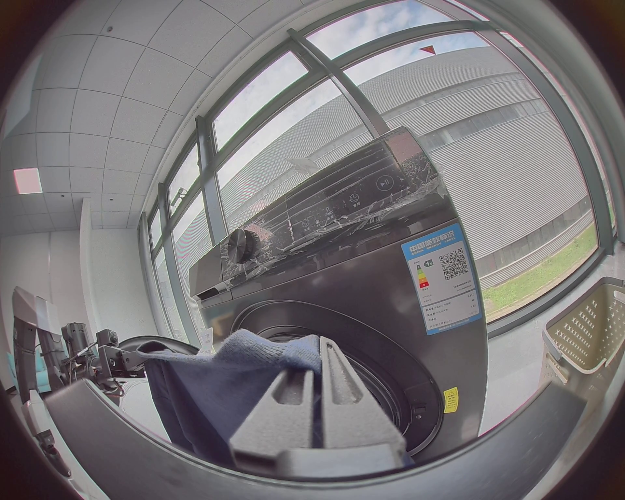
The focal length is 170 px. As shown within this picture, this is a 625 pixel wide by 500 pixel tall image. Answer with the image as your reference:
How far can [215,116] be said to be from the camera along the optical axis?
60.16 inches

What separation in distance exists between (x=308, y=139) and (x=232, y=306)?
1188mm

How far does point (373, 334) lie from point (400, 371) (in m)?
0.072

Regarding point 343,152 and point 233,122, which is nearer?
point 343,152

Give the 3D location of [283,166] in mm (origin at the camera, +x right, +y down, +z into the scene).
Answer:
(-223, -622, 1188)

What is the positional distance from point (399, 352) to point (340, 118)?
1.288m

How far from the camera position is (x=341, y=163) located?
203mm

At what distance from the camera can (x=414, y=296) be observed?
17.1 cm

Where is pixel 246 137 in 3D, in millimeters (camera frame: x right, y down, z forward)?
(-604, -1005, 1303)

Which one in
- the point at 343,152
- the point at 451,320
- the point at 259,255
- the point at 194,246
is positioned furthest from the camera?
the point at 194,246

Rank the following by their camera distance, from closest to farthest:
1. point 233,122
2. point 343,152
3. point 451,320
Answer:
1. point 451,320
2. point 343,152
3. point 233,122

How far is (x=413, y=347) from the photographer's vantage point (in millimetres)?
173

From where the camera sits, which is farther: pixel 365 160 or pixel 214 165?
pixel 214 165

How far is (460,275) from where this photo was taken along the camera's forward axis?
5.72 inches

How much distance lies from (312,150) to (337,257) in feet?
3.651

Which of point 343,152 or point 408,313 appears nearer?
point 408,313

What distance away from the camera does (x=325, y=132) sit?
1028 mm

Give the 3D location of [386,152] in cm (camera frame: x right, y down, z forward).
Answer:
(8.6, -11.3, 17.2)

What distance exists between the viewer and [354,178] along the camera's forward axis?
19.2 centimetres

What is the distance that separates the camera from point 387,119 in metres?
0.789

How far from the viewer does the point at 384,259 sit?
0.185 metres

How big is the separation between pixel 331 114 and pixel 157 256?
3655 mm

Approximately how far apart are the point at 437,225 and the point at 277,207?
8.59 inches
